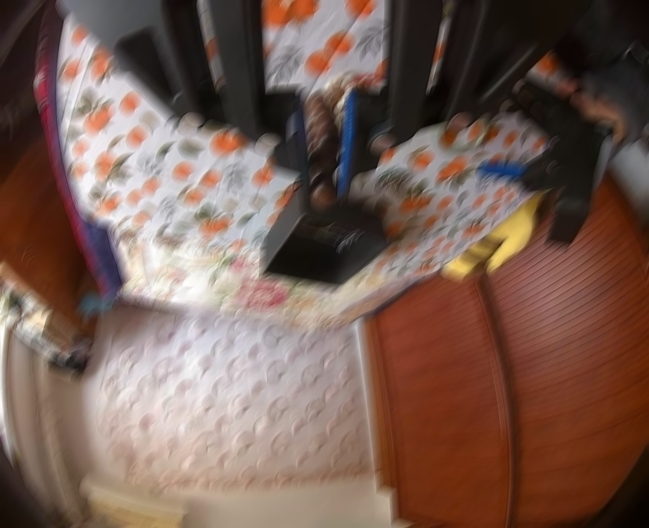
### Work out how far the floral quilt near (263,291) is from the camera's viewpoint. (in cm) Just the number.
112.3

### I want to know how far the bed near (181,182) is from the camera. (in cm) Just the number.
24.8

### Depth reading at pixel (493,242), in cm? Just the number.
58.0

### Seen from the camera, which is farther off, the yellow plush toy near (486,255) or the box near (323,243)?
yellow plush toy

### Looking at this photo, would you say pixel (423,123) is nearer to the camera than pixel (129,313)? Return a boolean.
true

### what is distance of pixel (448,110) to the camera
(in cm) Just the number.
6.1

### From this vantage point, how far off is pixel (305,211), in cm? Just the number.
25.1

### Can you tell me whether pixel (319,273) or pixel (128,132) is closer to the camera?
pixel (128,132)

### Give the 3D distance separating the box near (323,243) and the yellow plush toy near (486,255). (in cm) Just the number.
51.3

